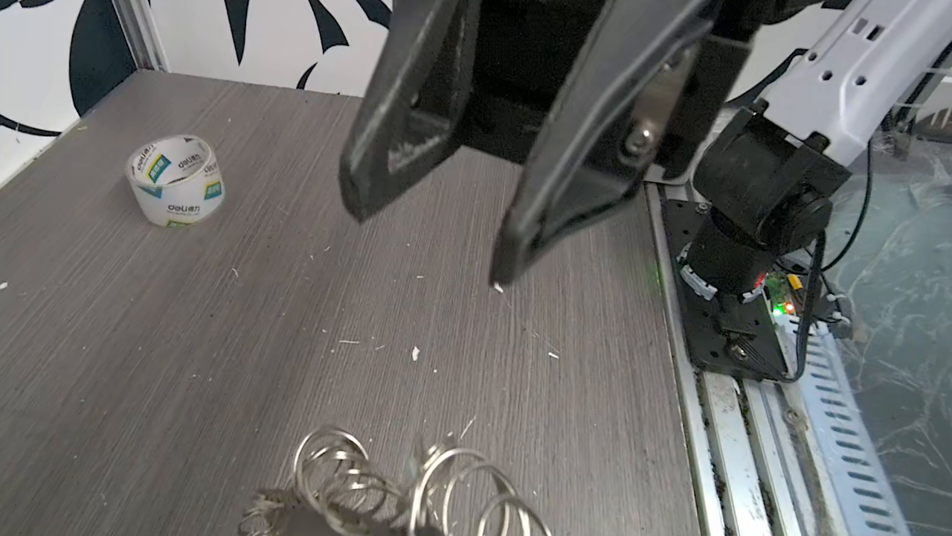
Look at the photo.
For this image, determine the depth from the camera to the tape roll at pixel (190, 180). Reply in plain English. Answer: Somewhere near 48.9cm.
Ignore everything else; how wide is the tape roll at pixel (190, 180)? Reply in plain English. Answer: Around 8.4cm across.
